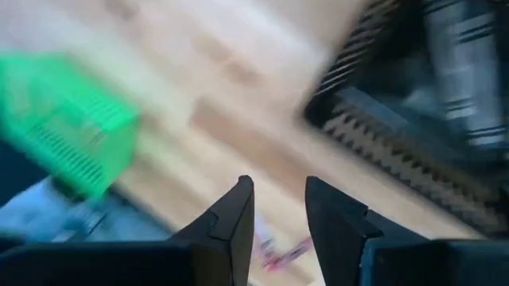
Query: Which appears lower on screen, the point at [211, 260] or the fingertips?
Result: the point at [211, 260]
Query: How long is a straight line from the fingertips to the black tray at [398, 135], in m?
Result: 0.119 meters
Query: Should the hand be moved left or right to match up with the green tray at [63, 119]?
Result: left
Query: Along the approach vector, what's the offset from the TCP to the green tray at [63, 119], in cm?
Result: 22.8 centimeters
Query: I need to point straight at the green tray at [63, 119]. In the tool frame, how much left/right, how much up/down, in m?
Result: 0.268 meters to the left and 0.033 meters down
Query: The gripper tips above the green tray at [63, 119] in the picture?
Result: no
